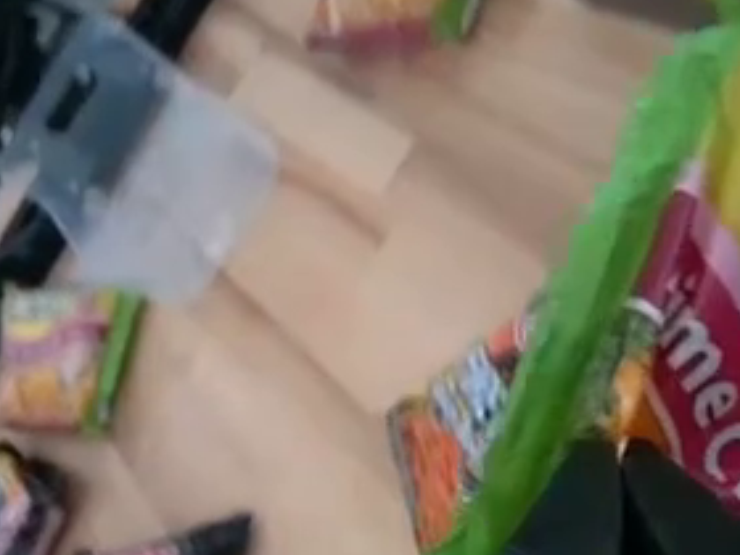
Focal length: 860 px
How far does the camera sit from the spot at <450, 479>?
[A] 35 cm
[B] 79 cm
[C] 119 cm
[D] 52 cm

A

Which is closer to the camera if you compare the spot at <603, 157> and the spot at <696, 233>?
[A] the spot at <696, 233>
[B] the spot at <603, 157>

A

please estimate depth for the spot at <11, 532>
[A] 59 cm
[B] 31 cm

A

